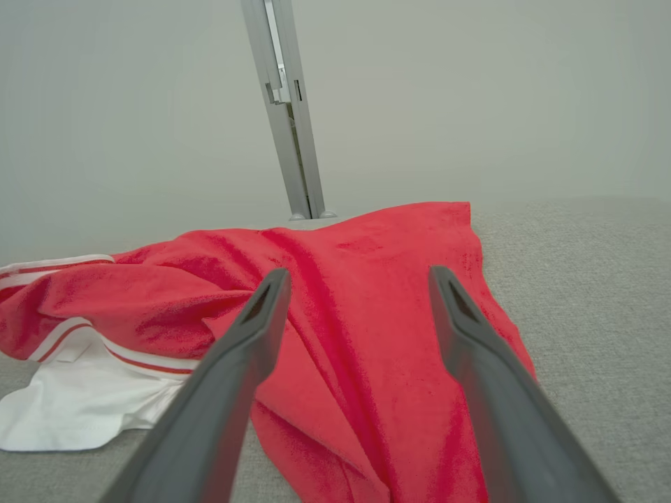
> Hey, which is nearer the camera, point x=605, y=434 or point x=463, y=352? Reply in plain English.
That would be point x=463, y=352.
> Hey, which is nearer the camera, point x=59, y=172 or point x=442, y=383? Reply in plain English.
That would be point x=442, y=383.
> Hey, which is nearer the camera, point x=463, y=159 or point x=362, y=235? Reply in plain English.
That would be point x=362, y=235.
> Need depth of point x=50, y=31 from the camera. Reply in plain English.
Approximately 0.606 m.
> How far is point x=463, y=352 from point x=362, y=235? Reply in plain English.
Around 0.261 m.
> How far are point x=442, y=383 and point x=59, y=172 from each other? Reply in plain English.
The distance is about 0.902 m.
